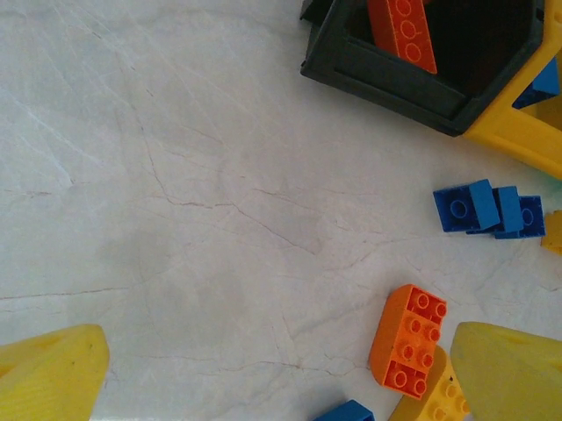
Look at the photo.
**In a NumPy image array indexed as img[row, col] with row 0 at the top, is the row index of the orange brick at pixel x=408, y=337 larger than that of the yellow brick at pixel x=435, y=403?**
no

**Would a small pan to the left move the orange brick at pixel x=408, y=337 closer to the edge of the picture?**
yes

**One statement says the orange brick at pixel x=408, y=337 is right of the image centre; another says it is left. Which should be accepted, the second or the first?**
the first

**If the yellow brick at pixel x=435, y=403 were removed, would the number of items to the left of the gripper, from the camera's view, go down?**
no

